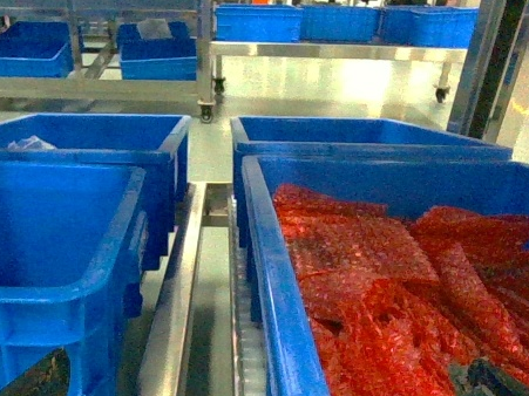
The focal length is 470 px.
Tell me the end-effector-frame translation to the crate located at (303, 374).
right: 2.4 centimeters, down: 5.8 centimeters, forward: 5.8 centimeters
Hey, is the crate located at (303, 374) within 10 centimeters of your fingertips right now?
yep
